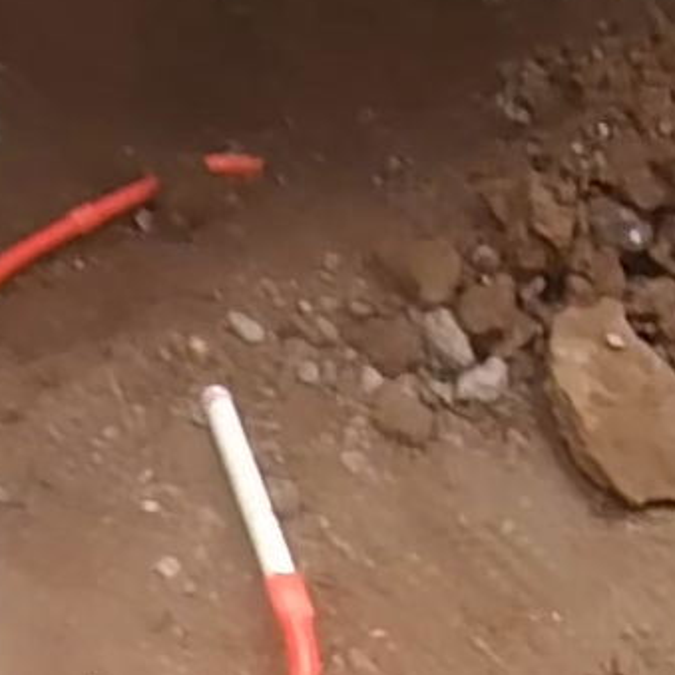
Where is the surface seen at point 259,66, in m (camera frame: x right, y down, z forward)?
(-0.074, -0.260, 1.133)

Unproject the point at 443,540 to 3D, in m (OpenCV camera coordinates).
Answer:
(0.072, 0.140, 0.852)

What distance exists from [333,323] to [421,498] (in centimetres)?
14.8

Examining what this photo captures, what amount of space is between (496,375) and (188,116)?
0.424 m

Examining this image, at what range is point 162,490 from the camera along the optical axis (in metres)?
0.834

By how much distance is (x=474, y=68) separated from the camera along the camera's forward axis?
1097 mm

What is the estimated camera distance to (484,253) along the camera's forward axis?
92.3 cm

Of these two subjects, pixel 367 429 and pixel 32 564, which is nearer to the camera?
pixel 32 564

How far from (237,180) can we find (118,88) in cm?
14.7

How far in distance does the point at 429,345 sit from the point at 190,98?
395mm

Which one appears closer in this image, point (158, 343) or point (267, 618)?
point (267, 618)

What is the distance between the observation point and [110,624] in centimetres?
78.5

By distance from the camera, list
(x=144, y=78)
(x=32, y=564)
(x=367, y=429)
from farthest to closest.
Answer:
(x=144, y=78) → (x=367, y=429) → (x=32, y=564)

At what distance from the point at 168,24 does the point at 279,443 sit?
0.467 metres

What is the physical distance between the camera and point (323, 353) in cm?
90.3

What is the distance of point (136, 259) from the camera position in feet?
3.599

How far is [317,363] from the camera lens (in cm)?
89.8

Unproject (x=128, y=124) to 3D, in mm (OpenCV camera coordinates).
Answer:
(-203, -207, 1140)

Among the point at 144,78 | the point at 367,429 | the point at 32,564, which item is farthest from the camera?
the point at 144,78

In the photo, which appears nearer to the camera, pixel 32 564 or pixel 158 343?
pixel 32 564

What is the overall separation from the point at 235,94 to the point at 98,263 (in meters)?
0.212

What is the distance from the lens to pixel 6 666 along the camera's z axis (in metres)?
0.752

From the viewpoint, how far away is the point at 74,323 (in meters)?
1.071
